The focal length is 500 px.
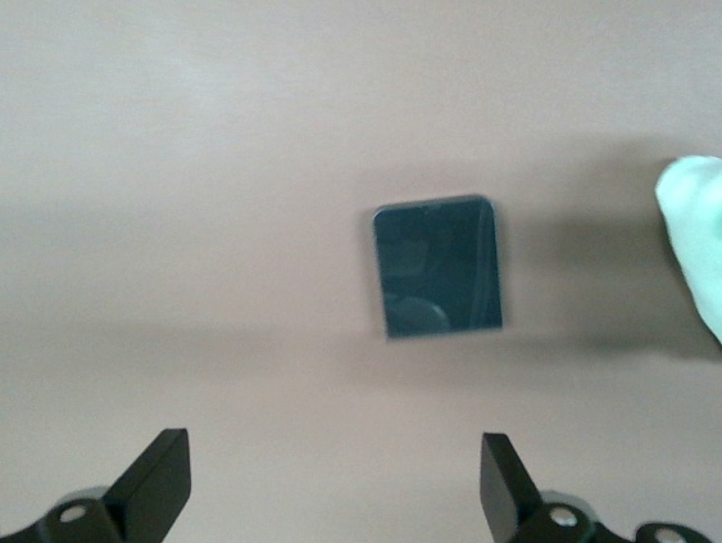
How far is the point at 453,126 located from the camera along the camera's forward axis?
11.33 inches

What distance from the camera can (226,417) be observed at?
345 millimetres

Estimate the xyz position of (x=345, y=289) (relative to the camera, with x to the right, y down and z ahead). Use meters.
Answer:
(-0.010, 0.011, 0.317)

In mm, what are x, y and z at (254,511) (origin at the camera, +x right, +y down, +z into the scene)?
(-77, 174, 363)

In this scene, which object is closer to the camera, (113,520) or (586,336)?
(113,520)

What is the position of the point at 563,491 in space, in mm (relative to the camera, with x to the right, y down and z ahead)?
(141, 152, 341)

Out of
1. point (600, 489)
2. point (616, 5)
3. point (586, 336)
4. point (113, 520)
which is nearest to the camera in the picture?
point (113, 520)

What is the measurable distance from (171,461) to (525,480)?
94 mm

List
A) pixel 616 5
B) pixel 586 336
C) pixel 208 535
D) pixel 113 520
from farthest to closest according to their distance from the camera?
pixel 208 535, pixel 586 336, pixel 616 5, pixel 113 520

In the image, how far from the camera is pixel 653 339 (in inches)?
12.21

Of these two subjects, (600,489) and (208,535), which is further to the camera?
(208,535)

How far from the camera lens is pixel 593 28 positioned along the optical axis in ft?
0.883

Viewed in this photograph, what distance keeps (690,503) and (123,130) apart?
0.447 meters

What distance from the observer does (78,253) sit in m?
0.324

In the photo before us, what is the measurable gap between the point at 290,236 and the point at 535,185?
0.499 feet

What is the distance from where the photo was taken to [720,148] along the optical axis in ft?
0.916

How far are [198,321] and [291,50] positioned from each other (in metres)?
0.179

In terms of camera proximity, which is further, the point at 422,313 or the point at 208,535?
the point at 208,535

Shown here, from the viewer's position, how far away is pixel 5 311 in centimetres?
33.8

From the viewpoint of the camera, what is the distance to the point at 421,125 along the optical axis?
28.9 centimetres

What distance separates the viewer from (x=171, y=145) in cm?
30.2

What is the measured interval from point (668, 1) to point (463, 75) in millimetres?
117

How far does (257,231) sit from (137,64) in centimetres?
12.0
